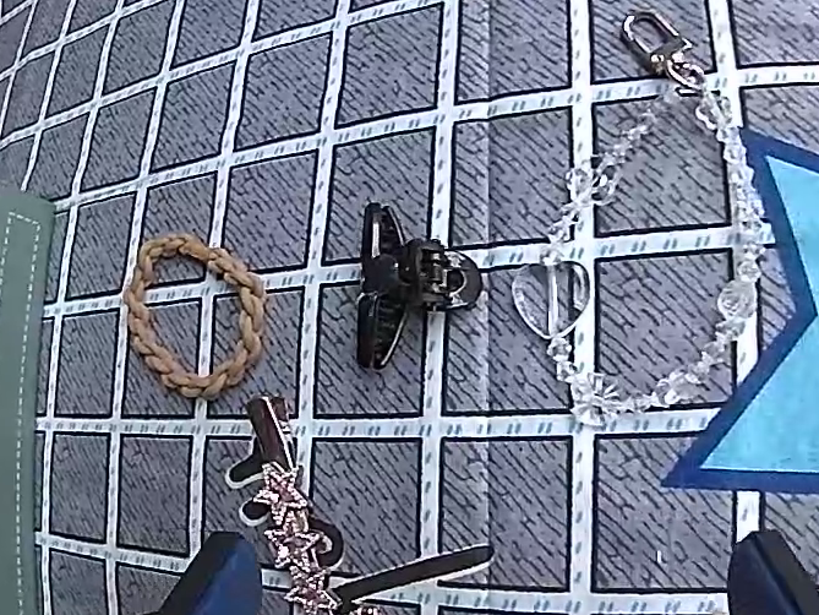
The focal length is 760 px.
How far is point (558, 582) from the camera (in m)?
0.17
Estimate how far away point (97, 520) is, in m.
0.23
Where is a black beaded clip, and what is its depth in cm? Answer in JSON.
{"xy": [420, 272], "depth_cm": 19.1}
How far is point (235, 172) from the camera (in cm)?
23.0
